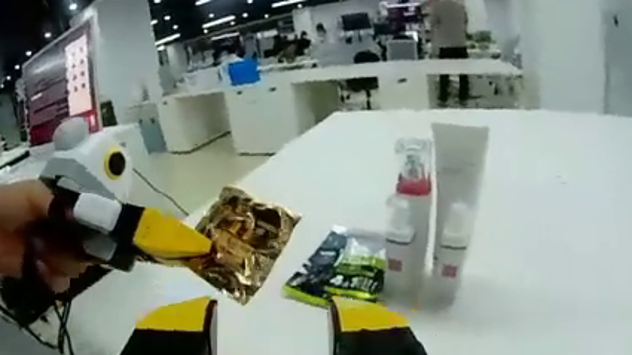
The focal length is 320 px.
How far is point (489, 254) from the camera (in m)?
0.323
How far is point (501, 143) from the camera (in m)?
0.630
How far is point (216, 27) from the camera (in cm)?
548.1
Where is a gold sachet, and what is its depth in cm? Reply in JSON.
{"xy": [247, 229], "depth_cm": 18.8}
